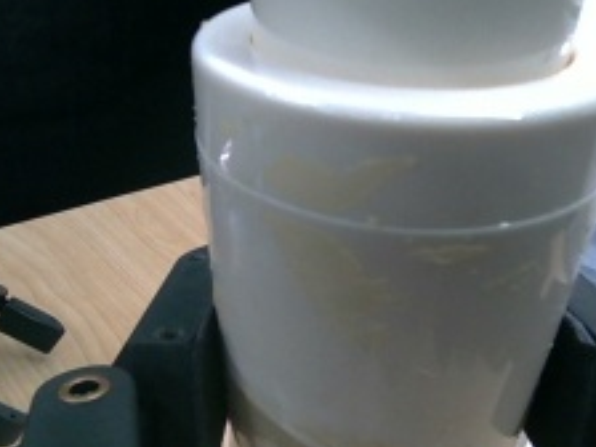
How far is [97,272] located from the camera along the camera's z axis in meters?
0.478

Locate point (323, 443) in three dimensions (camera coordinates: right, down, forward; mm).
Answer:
(3, 27, 69)

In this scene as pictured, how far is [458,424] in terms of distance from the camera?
6.7 cm

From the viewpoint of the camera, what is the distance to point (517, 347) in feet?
0.211

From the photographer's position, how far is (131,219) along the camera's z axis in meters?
0.556

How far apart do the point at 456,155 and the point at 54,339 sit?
376mm

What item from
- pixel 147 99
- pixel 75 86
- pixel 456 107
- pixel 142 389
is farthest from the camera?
pixel 147 99

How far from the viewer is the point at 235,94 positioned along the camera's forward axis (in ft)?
0.177

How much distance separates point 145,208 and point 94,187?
2.936ft

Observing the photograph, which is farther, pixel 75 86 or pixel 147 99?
pixel 147 99

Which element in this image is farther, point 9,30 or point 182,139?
point 182,139

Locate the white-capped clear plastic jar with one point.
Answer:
[403,264]

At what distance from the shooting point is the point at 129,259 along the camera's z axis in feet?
1.633

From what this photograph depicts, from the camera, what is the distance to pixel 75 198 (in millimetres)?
1384

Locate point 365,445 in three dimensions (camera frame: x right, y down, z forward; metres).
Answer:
(0.008, 0.027, 0.068)

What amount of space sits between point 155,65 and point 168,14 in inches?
4.54

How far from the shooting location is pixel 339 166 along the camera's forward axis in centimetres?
5.1
